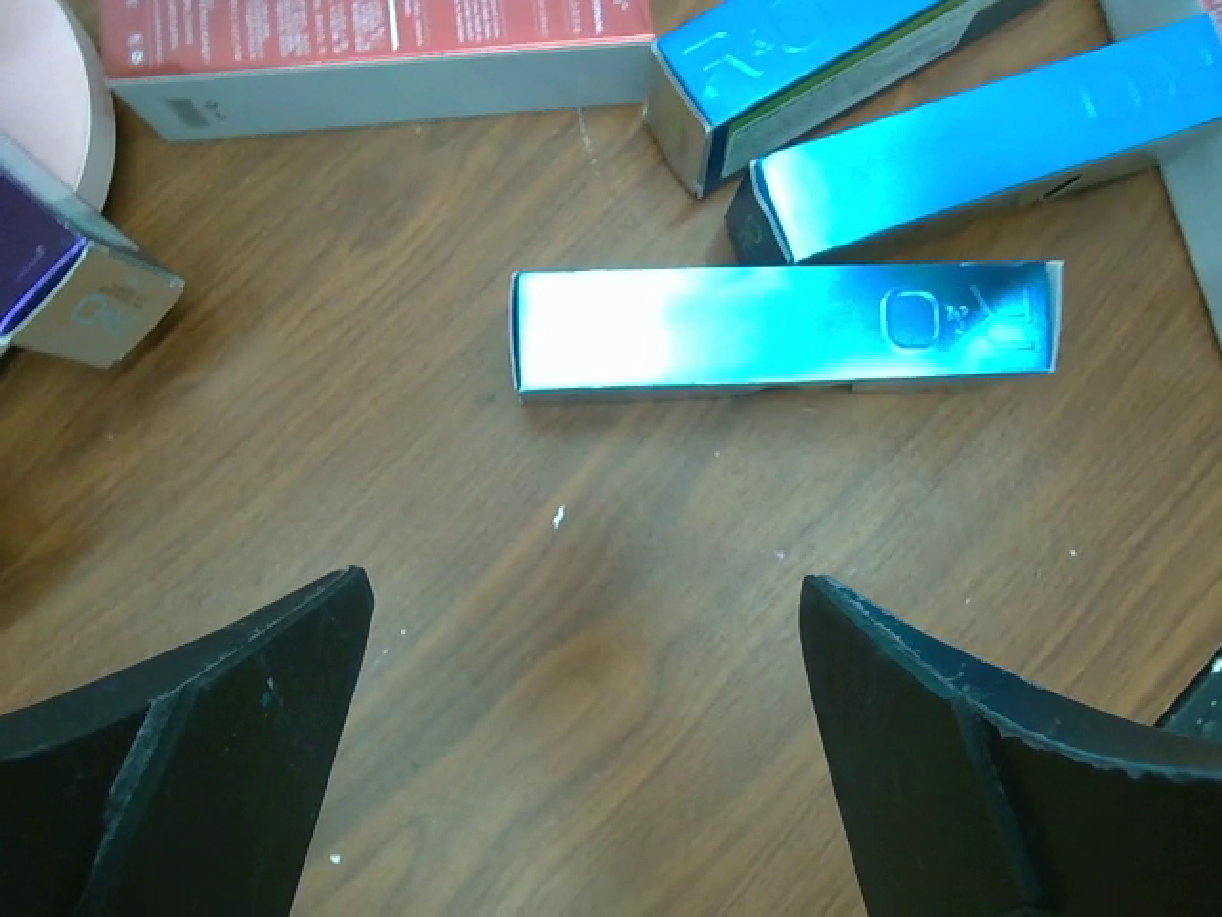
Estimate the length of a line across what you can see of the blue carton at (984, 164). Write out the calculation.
True size ≈ 4.2 cm
Edges: (961, 92), (998, 204)
Size in the image = √((998 - 961)² + (204 - 92)²) = 118 px
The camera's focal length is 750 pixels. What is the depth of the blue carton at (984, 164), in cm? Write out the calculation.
Depth = focal length · true size / size in the image = 750 · 4.2 / 118 = 26.7 cm
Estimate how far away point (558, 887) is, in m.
0.28
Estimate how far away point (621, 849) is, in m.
0.28
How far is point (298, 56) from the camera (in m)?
0.26
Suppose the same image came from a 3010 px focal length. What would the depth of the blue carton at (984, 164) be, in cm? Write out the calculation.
Depth = focal length · true size / size in the image = 3010 · 4.2 / 118 = 107.1 cm
